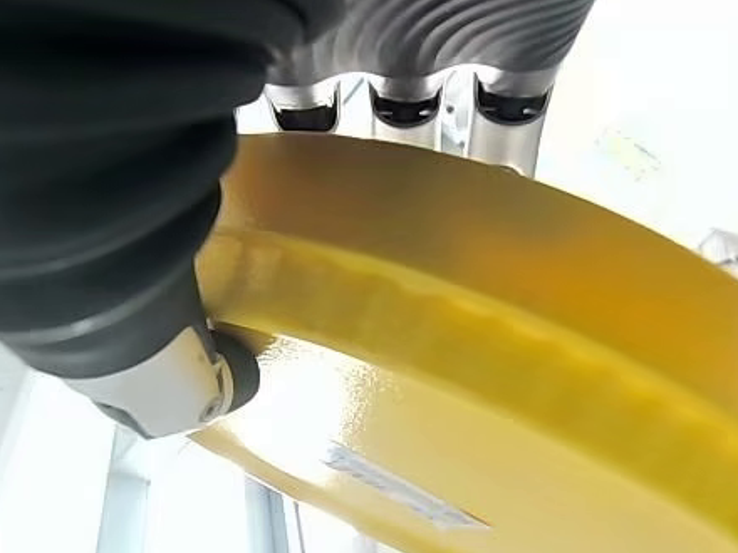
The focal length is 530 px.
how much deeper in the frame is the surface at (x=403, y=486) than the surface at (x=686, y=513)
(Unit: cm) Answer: 9.6 cm
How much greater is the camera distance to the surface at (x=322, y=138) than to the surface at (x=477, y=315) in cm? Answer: 2.2 cm
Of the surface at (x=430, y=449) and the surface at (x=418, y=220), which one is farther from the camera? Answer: The surface at (x=430, y=449)
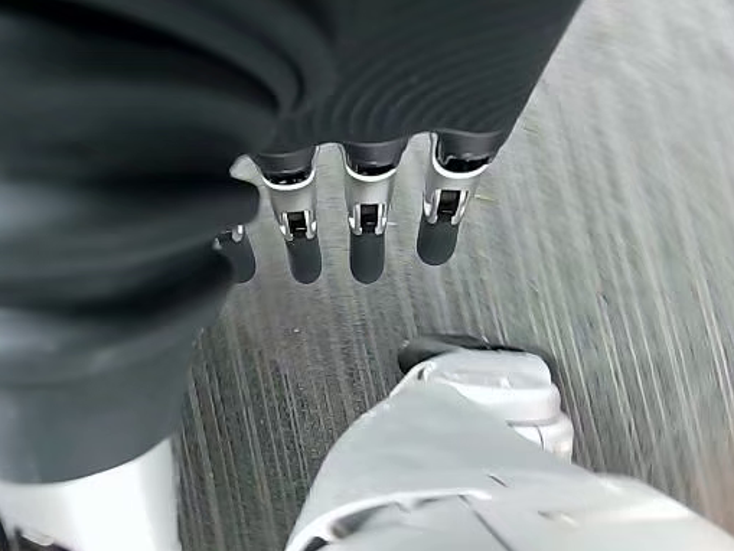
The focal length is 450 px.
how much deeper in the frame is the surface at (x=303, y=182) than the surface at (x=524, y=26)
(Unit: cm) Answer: 7.5 cm
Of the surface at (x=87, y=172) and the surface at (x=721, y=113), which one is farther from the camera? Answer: The surface at (x=721, y=113)
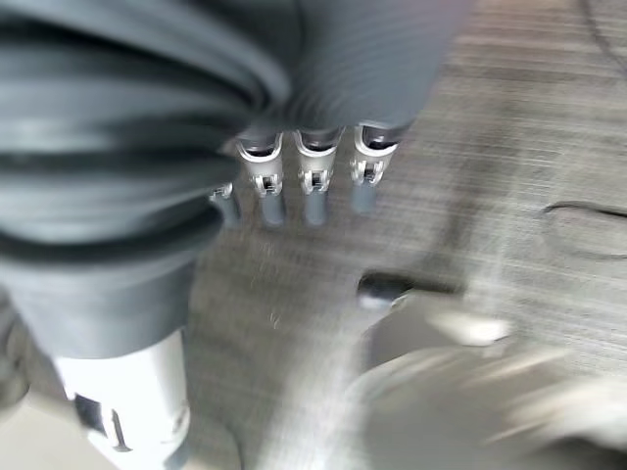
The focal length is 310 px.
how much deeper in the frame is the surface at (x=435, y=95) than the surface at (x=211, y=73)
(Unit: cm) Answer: 56.5 cm
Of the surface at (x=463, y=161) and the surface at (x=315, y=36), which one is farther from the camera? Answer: The surface at (x=463, y=161)
